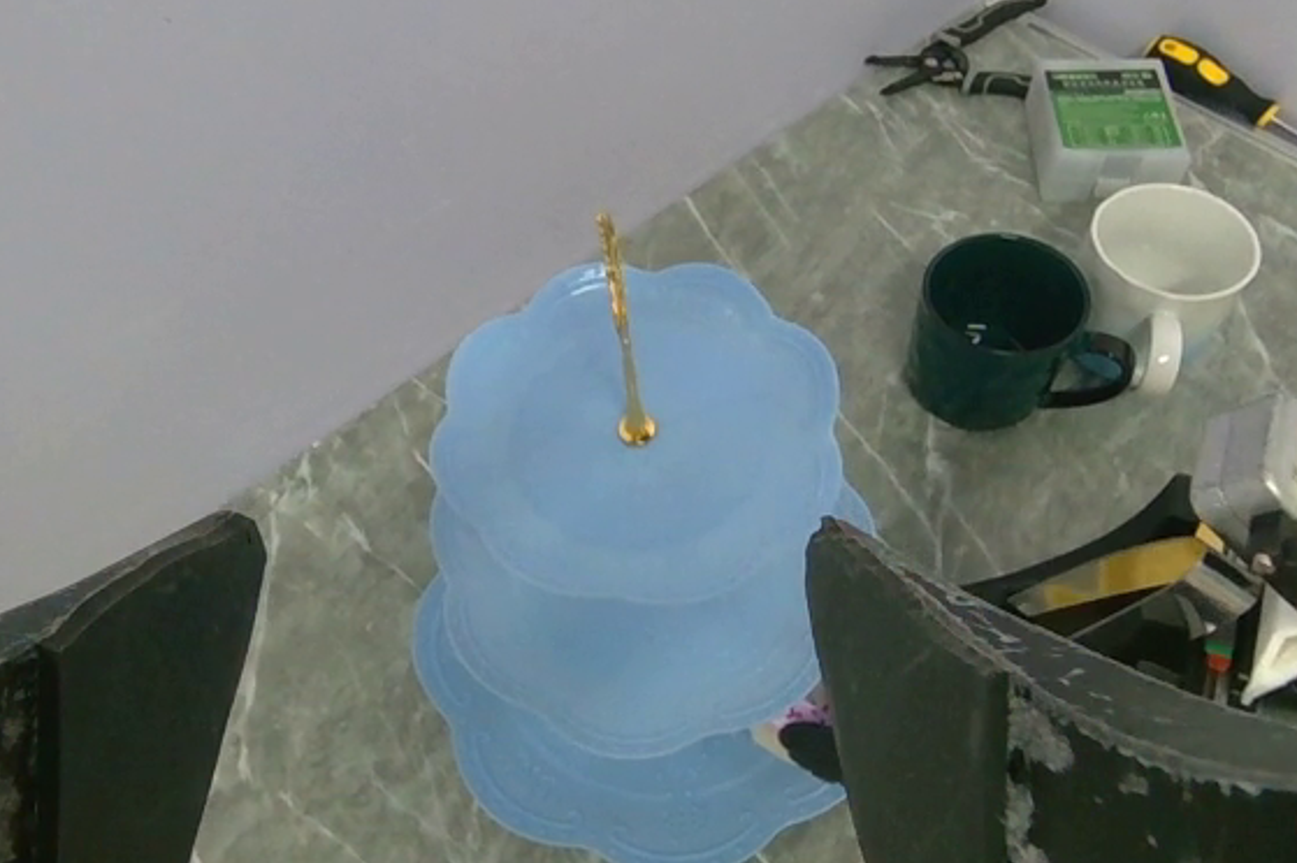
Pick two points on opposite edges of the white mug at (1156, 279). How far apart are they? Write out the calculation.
Physical size ≈ 8.4 cm
Edge pixels: (1091, 238), (1224, 323)
Size in the image = √((1224 − 1091)² + (323 − 238)²) = 158 px
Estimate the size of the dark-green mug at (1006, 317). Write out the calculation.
Physical size ≈ 10.6 cm
Edge pixels: (985, 235), (1031, 413)
Size in the image = √((1031 − 985)² + (413 − 235)²) = 184 px
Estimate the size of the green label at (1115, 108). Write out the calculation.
Physical size ≈ 7.6 cm
Edge pixels: (1055, 110), (1171, 107)
Size in the image = √((1171 − 1055)² + (110 − 107)²) = 116 px
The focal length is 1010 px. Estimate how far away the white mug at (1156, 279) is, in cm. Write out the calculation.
Depth = focal length × physical size ÷ size in the image = 1010 × 8.4 ÷ 158 = 53.7 cm
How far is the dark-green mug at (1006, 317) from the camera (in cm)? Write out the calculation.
Depth = focal length × physical size ÷ size in the image = 1010 × 10.6 ÷ 184 = 58.2 cm
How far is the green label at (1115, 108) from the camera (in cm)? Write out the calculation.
Depth = focal length × physical size ÷ size in the image = 1010 × 7.6 ÷ 116 = 66.2 cm
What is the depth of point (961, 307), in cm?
60.7
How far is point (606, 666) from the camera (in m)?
0.437
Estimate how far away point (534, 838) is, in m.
0.491
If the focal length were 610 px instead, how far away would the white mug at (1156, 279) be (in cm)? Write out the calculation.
Depth = focal length × physical size ÷ size in the image = 610 × 8.4 ÷ 158 = 32.4 cm
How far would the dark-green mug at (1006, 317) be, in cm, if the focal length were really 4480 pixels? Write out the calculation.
Depth = focal length × physical size ÷ size in the image = 4480 × 10.6 ÷ 184 = 258.1 cm
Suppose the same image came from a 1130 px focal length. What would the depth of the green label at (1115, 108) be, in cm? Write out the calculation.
Depth = focal length × physical size ÷ size in the image = 1130 × 7.6 ÷ 116 = 74.0 cm
